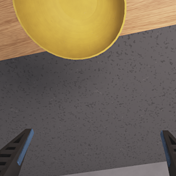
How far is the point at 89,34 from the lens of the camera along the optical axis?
39.0 cm

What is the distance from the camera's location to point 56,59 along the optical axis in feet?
1.53

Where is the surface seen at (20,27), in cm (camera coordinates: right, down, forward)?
(-15.0, -13.7, 42.7)

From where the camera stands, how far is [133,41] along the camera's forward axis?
408 millimetres

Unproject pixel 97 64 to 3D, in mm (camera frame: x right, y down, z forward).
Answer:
(24, -60, 458)

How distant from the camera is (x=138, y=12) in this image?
0.37 m

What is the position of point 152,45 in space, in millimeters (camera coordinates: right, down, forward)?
(150, -101, 405)

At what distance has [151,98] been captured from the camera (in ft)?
1.64

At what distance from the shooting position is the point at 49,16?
0.38m

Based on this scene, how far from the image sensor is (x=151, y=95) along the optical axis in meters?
0.49

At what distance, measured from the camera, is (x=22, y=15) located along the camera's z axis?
1.124 feet

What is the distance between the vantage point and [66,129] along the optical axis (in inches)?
24.53
